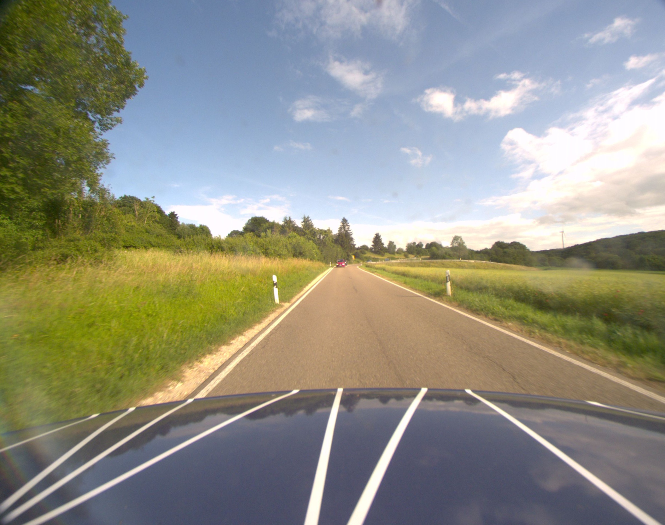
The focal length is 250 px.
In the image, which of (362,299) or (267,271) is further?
(267,271)

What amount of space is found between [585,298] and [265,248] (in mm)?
21765

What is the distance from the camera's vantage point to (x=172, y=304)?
6.33m

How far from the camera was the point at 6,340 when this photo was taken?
11.5ft

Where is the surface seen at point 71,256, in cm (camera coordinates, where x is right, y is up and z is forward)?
(-1104, 24, 1094)

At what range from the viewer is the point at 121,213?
45.7 ft

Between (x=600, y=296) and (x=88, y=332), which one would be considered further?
(x=600, y=296)

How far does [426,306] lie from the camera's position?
8.40 m

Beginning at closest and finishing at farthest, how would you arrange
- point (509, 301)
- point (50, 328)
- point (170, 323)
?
1. point (50, 328)
2. point (170, 323)
3. point (509, 301)

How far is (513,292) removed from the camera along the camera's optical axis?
8.44 meters

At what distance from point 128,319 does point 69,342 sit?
43.7 inches

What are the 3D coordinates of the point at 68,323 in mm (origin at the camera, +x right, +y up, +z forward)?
(-4320, -1002, 4226)

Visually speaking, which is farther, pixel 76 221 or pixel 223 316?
pixel 76 221

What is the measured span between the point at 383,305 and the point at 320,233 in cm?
4785

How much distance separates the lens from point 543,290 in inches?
281

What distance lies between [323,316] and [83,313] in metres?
5.19

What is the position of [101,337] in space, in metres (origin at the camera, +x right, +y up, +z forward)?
(-3.86, -1.25, 4.29)

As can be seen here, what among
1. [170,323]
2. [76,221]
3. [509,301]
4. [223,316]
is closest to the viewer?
[170,323]

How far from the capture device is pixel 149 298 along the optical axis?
6.61m

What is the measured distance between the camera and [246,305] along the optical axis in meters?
8.83

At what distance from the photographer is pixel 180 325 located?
5.62 m

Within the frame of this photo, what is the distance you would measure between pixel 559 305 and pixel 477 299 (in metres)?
2.50

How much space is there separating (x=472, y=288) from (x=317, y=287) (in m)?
8.67
